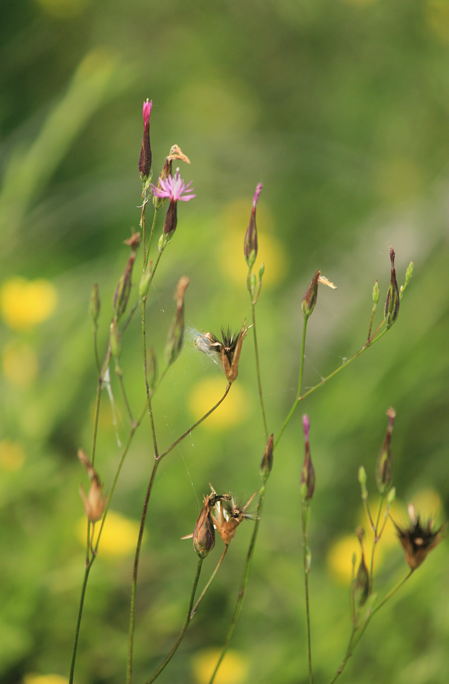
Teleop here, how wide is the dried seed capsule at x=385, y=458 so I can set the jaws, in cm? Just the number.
0.3
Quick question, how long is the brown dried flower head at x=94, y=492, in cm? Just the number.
1.7
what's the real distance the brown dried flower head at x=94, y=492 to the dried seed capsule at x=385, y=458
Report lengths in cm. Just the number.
6.9
